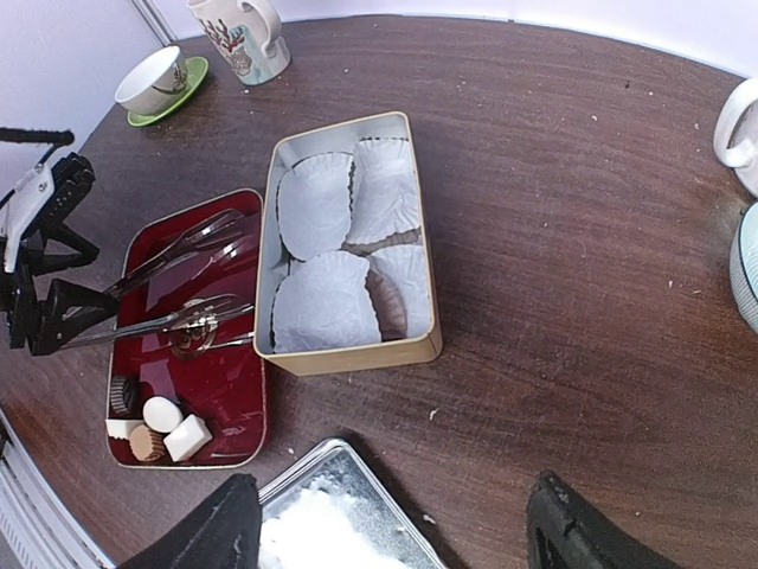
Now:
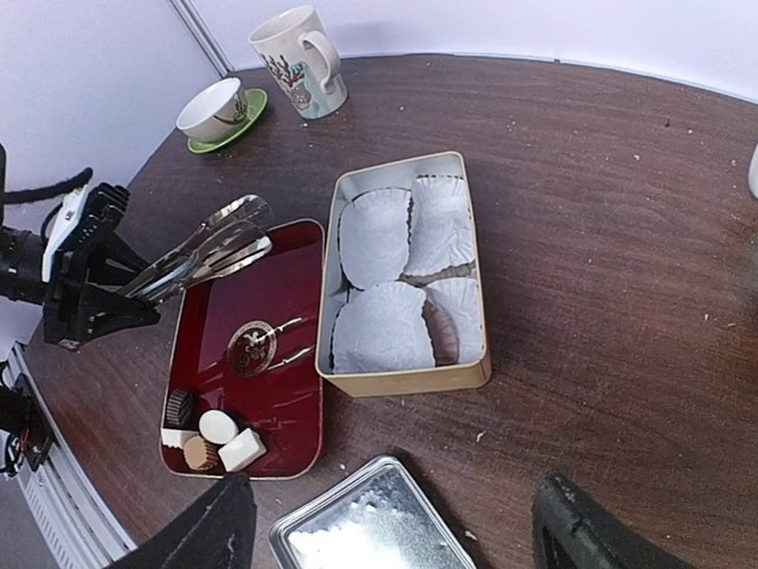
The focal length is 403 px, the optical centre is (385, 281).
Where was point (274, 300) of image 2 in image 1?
[212, 276]
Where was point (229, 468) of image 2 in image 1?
[175, 458]
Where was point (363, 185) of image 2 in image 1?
[302, 150]
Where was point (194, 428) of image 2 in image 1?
[139, 417]
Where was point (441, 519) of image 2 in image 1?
[396, 504]
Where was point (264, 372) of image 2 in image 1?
[206, 353]
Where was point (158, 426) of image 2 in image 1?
[104, 416]
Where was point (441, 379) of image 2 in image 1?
[388, 355]
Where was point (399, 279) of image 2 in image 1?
[342, 248]
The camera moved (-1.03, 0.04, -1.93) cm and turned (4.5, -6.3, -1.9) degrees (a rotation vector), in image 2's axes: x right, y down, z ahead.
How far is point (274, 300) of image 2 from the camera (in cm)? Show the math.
In image 1: (212, 276)
Lens distortion: too large to triangulate
Estimated depth ~ 36.9 cm
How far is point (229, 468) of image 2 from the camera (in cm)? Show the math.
In image 1: (175, 458)
Lens distortion: too large to triangulate
Estimated depth ~ 27.7 cm
